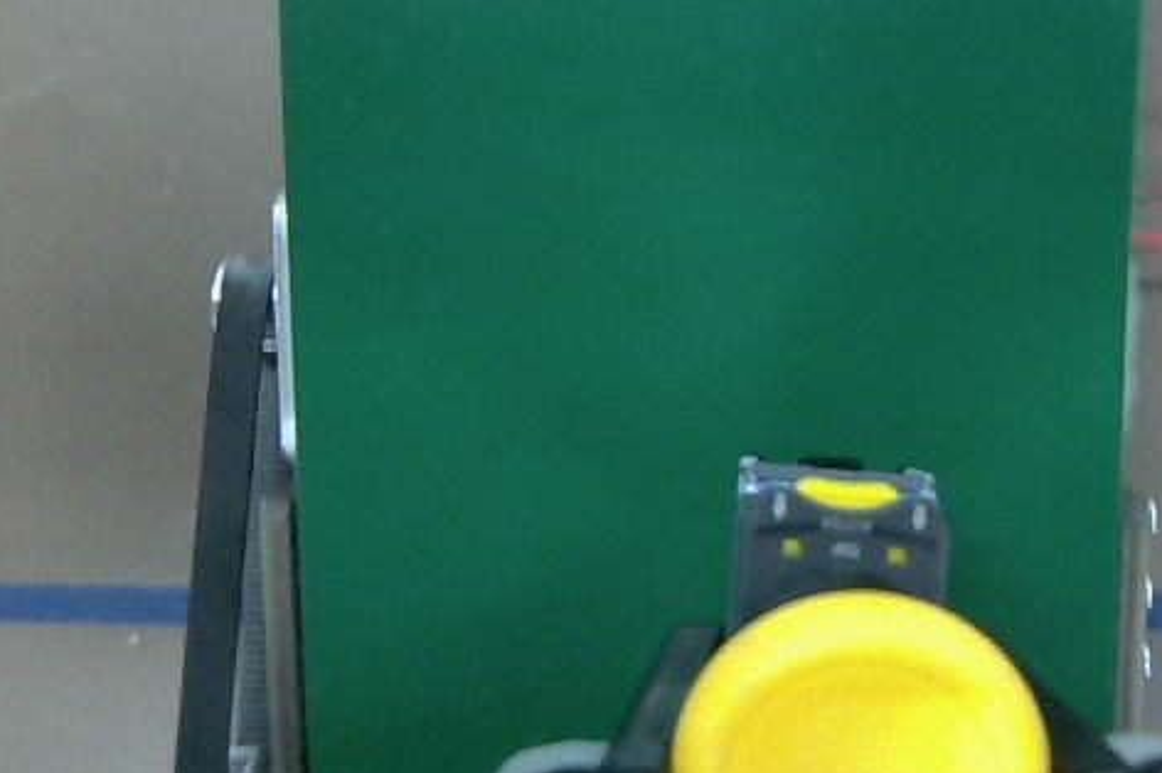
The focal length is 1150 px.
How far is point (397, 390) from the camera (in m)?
0.204
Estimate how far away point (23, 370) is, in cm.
27.8
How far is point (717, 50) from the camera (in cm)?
19.7
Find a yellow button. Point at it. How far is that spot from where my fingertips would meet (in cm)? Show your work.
Where the fingertips would meet: pixel (827, 685), depth ≈ 16.0 cm
Yellow button: pixel (855, 729), depth ≈ 11.7 cm
Forward = object depth − fingertip depth = 11.7 − 16.0 = -4.3 cm
Right of the fingertips ≈ 0.0 cm
Down from the fingertips ≈ -1.1 cm
Total distance = √(forward² + right² + down²) = √((-4.3)² + 0.0² + (-1.1)²) = 4.4 cm
